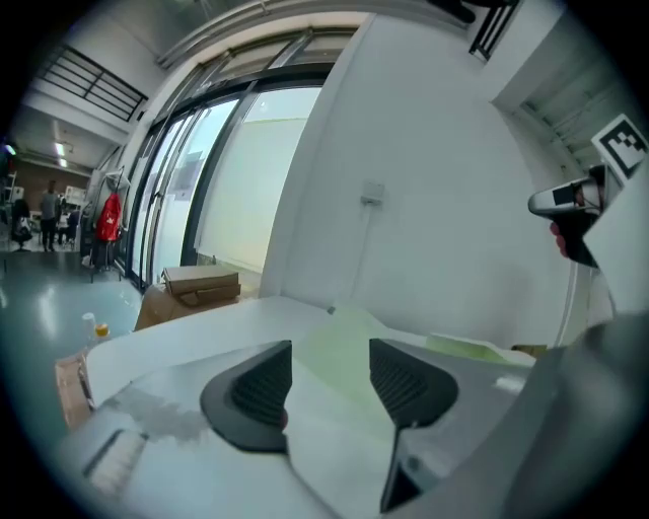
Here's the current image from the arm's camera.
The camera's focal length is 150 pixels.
the depth at the point at [289, 150] (inches)?
Answer:
37.3 inches
Which is farther out, the point at [373, 181] or the point at [261, 186]?
Answer:
the point at [261, 186]
How far is the point at [413, 304] from me, looking through this camera (inches)?
Answer:
22.4 inches
Give me the direct distance from the point at [373, 181] to the point at [243, 217]. Give it in inches.
Answer:
36.1 inches
Could you estimate how far the point at [243, 217] is from the camera (inches)?
Answer:
39.8 inches
I'd like the distance from the camera to the point at [278, 146]. Give it in inches.
Answer:
38.0 inches
please estimate depth for the point at [372, 164]
Give it in inches.
Answer:
23.0 inches
I'd like to know the distance between the point at [278, 146] and the point at [261, 186]. Give it in inches.
Answer:
13.6 inches
